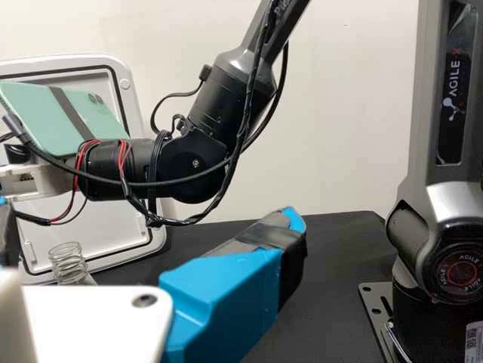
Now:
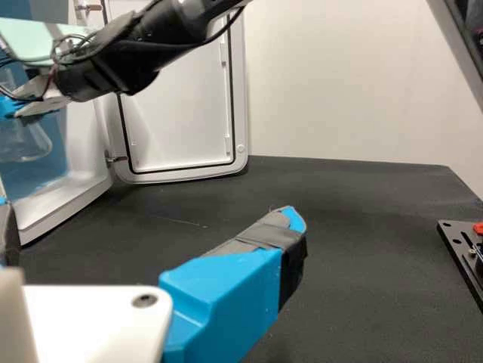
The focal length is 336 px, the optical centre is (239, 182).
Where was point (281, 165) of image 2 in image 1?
[208, 233]
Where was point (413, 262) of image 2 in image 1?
[333, 346]
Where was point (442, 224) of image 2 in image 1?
[362, 289]
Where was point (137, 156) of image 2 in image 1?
[34, 255]
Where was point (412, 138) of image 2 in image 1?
[333, 187]
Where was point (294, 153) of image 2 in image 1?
[222, 217]
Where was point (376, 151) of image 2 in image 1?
[302, 204]
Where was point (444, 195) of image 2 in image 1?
[367, 247]
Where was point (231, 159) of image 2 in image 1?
[147, 239]
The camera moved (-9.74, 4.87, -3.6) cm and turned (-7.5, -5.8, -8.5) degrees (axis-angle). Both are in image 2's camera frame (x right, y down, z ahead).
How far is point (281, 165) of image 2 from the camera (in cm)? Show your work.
In image 1: (208, 233)
Lens distortion: small
With the camera's turn undone = (208, 233) rotated by (7.5, 5.8, 8.5) degrees = (238, 186)
Shift in x = 238 - 281 = -43 px
Pixels from centre = 238 - 239 = -1 px
Depth = (focal length * move right - pixels from centre * move ahead) / shift = (336 * (-9.74) - (-1) * (-3.6)) / (-43) = (-3272.64 - 3.6) / (-43) = -3276.24 / (-43) = 76.2 cm
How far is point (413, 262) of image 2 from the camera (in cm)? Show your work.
In image 1: (333, 346)
Lens distortion: small
With the camera's turn undone = (333, 346) rotated by (7.5, 5.8, 8.5) degrees = (343, 312)
Shift in x = 343 - 413 = -70 px
Pixels from centre = 343 - 239 = 104 px
Depth = (focal length * move right - pixels from centre * move ahead) / shift = (336 * (-9.74) - 104 * (-3.6)) / (-70) = (-3272.64 - (-374.4)) / (-70) = -2898.24 / (-70) = 41.4 cm
